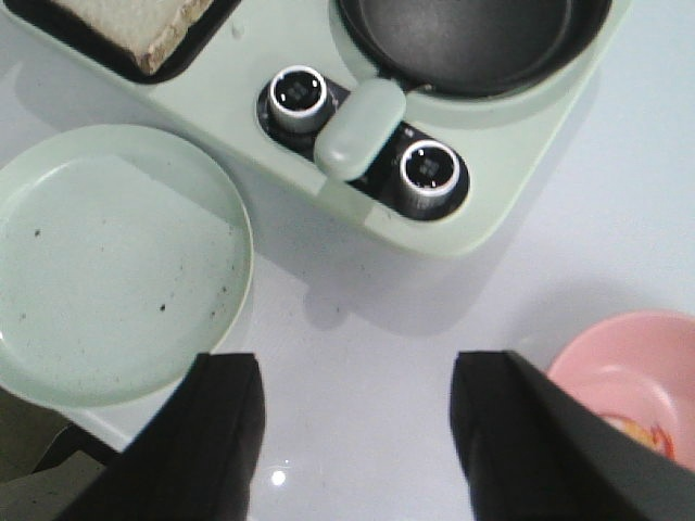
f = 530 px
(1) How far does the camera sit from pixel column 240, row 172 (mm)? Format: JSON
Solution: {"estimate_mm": 368}
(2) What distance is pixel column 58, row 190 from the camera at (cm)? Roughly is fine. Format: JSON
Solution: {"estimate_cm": 36}
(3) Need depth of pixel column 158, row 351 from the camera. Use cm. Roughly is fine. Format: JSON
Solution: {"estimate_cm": 34}
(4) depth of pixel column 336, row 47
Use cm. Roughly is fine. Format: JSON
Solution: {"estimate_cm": 33}
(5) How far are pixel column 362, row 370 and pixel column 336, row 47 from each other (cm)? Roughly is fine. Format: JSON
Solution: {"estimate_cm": 20}
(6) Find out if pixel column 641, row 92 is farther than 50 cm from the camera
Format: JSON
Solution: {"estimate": false}
